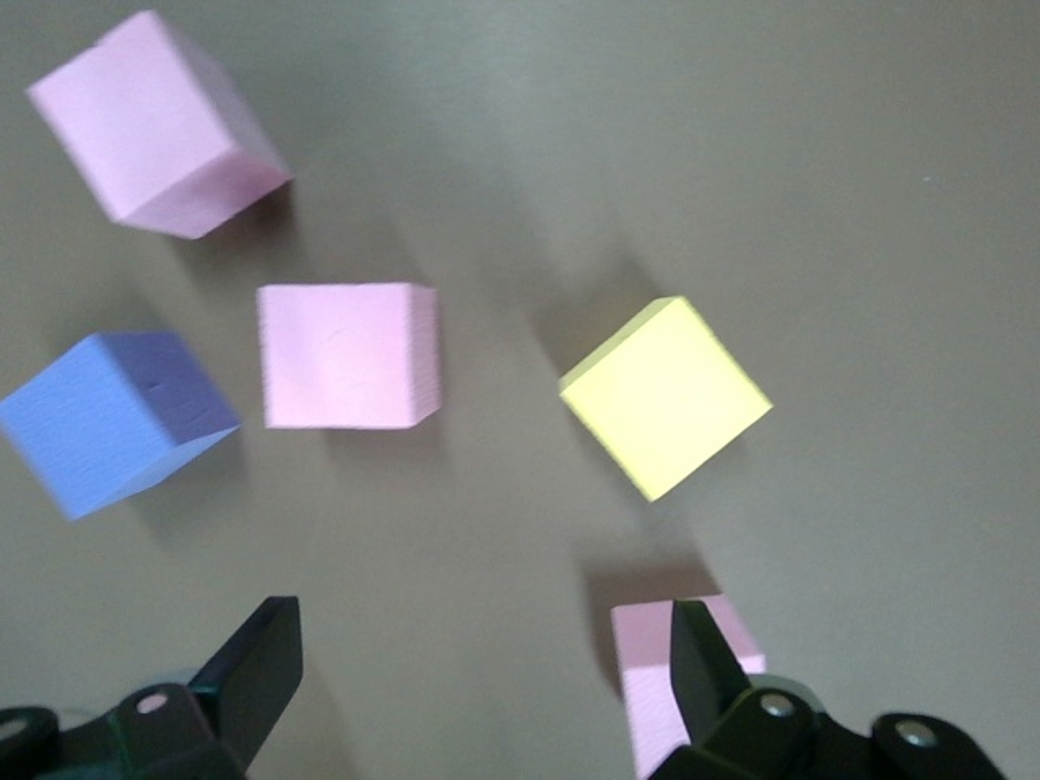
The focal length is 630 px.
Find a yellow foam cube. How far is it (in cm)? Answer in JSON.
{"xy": [662, 394], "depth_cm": 25.8}
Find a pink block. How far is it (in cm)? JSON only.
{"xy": [147, 112], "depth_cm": 25.4}
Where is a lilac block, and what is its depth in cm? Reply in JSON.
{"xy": [641, 626], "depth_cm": 31.0}
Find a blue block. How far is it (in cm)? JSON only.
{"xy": [124, 407], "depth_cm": 26.9}
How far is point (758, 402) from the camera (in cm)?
25.7
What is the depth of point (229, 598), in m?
0.342
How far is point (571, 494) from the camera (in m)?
0.327
